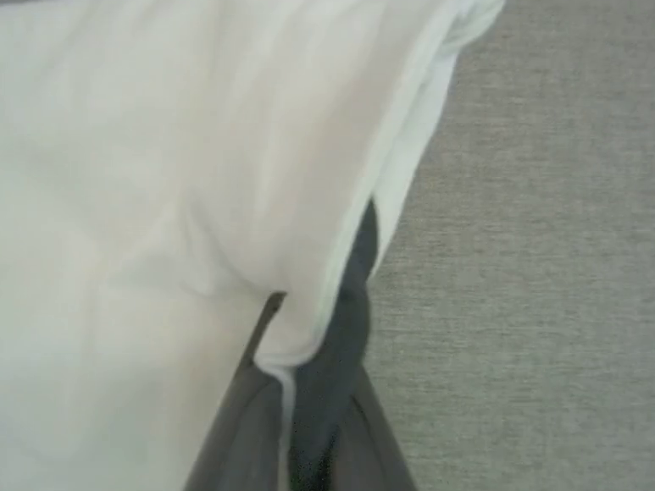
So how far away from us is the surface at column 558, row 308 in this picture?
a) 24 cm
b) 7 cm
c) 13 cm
c
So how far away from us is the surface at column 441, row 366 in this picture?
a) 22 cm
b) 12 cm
b
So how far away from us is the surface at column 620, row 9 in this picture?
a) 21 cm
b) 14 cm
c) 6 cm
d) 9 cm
b
